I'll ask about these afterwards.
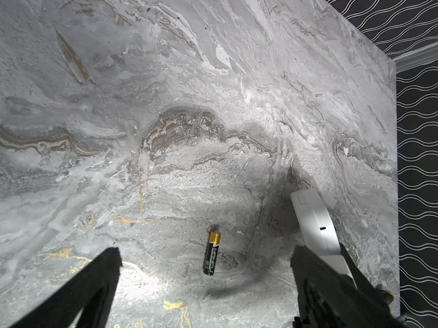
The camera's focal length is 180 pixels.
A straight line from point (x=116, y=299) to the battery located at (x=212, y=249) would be 11.5 centimetres long.
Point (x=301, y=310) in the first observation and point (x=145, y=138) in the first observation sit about 19.6 centimetres from each other.
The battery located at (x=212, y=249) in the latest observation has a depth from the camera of 24.3 centimetres.
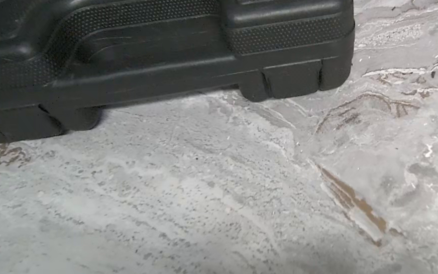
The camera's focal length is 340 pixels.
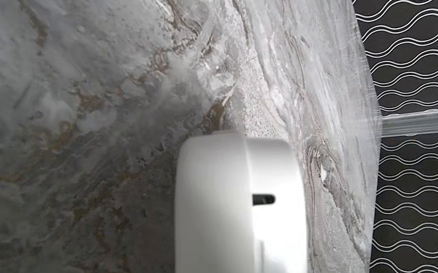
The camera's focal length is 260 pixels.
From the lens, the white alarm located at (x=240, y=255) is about 7.0 centimetres away.
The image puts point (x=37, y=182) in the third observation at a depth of 10.5 centimetres.
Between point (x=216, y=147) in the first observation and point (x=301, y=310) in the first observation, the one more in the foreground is point (x=301, y=310) in the first observation.
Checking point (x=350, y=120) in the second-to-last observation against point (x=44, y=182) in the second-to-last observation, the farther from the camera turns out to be point (x=44, y=182) in the second-to-last observation.
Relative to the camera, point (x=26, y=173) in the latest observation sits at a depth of 10.3 centimetres.
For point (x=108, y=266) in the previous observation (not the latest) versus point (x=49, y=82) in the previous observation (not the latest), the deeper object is point (x=49, y=82) in the previous observation (not the latest).
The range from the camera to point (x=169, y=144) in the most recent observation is 15.0 centimetres.
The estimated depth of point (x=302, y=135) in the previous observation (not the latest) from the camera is 19.7 centimetres.
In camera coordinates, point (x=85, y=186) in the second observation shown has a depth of 22.0 centimetres.
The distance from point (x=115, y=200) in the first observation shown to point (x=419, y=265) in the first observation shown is 83.0 centimetres.
